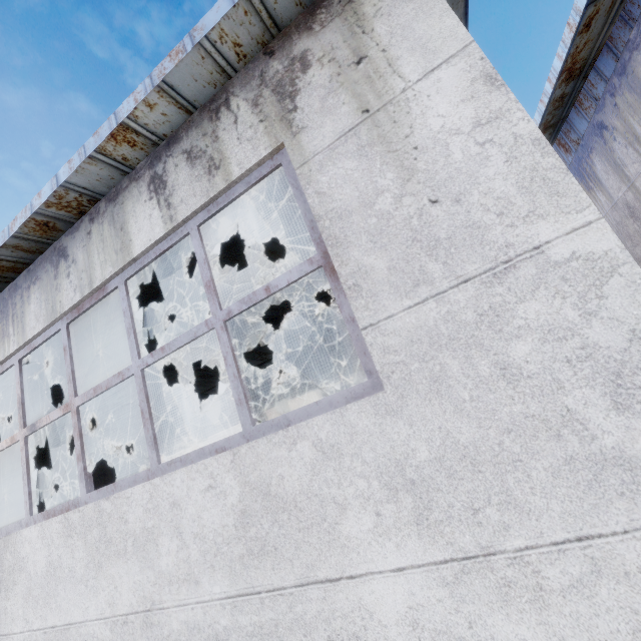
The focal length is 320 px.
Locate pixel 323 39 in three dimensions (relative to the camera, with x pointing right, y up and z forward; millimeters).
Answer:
(20, 2234, 2549)

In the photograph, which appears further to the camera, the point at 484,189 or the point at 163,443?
the point at 163,443

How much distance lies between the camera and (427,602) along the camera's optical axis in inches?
69.4

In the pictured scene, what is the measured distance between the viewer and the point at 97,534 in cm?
300

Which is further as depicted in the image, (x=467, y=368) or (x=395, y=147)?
(x=395, y=147)

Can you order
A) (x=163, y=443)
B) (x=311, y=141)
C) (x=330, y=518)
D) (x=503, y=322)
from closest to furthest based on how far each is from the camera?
(x=503, y=322), (x=330, y=518), (x=311, y=141), (x=163, y=443)

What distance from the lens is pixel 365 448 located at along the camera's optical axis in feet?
6.61

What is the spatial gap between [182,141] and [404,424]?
10.7ft

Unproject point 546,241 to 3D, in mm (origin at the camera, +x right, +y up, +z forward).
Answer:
(1215, 423, 1724)

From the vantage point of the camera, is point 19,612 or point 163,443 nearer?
point 19,612

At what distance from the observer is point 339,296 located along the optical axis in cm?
228

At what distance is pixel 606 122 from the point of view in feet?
17.3

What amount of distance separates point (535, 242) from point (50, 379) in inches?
425

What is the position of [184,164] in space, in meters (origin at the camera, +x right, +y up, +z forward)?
(-1.31, 1.51, 3.10)

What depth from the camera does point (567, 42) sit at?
4.32 meters

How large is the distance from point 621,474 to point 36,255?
19.2 feet

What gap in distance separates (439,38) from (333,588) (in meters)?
3.61

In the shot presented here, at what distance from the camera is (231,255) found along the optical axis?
607cm

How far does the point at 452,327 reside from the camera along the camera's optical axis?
188 cm

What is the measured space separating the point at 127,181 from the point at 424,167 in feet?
10.3

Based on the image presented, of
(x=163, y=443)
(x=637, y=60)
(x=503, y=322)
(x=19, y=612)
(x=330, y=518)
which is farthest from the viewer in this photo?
(x=163, y=443)

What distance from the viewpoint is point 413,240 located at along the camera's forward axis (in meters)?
2.04

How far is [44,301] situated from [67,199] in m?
1.33
